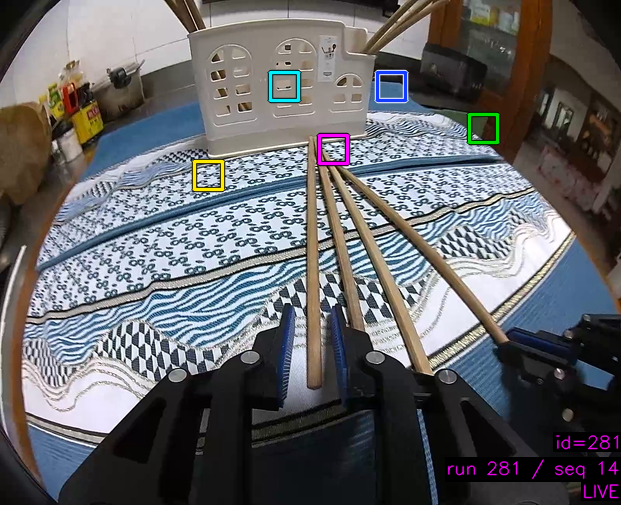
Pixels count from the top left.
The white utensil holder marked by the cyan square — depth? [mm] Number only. 190
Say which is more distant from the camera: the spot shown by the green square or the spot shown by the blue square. spot shown by the green square
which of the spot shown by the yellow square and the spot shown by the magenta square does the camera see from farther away spot shown by the magenta square
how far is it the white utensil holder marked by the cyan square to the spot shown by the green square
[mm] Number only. 1165
